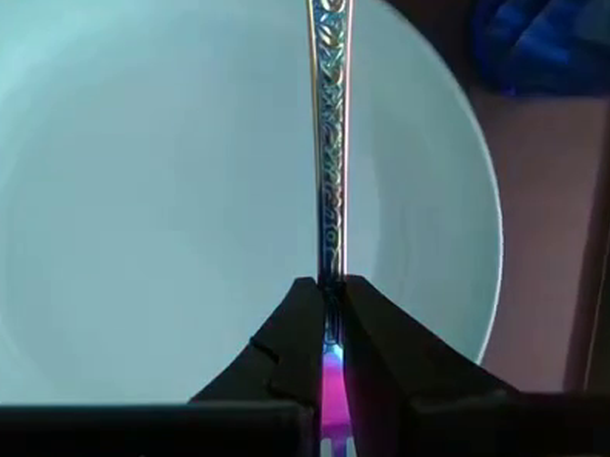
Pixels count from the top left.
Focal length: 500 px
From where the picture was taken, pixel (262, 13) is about 7.7 inches away.
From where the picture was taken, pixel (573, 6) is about 6.6 inches away.
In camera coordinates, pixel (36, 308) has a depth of 8.1 inches.
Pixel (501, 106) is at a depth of 9.7 inches.
